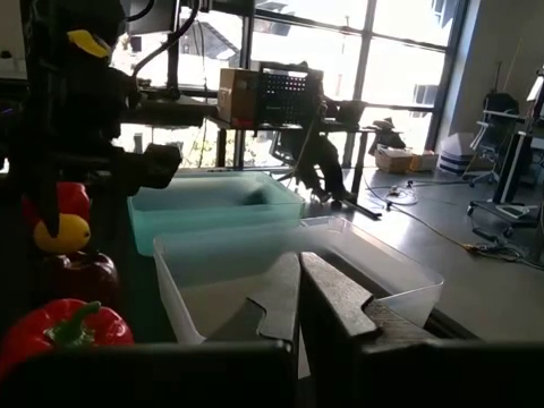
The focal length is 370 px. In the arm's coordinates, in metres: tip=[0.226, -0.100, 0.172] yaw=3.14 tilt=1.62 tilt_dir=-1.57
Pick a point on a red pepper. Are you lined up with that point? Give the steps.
Red pepper: at (71, 323)
Going straight down, the gripper lands: below the image
Error right in the image ≈ -0.123 m
Error up in the image ≈ 0.096 m
Image right, in the arm's axes = (cos(yaw), sin(yaw)) = (cos(3.14), sin(3.14)) = (-1.000, 0.002)
Image up, in the arm's axes = (-sin(yaw), cos(yaw)) = (-0.002, -1.000)
Move = error right * image right + error up * image up = -0.123 * (-1.000, 0.002) + 0.096 * (-0.002, -1.000) = (0.123, -0.096) m
Goal = tip + move = (0.226, -0.100) + (0.123, -0.096) = (0.349, -0.196) m
Distance to move = sqrt(0.123^2 + (-0.096)^2) = 0.156 m
Lined up (within 0.02 m)? 0.156 >= 0.02, so no
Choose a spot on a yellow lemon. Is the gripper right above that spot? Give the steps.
Yellow lemon: at (69, 243)
Going straight down, the gripper lands: below the image
Error right in the image ≈ -0.243 m
Error up in the image ≈ 0.321 m
Image right, in the arm's axes = (cos(yaw), sin(yaw)) = (cos(3.14), sin(3.14)) = (-1.000, 0.002)
Image up, in the arm's axes = (-sin(yaw), cos(yaw)) = (-0.002, -1.000)
Move = error right * image right + error up * image up = -0.243 * (-1.000, 0.002) + 0.321 * (-0.002, -1.000) = (0.242, -0.321) m
Goal = tip + move = (0.226, -0.100) + (0.242, -0.321) = (0.468, -0.421) m
Distance to move = sqrt(0.242^2 + (-0.321)^2) = 0.402 m
Lined up (within 0.02 m)? 0.402 >= 0.02, so no
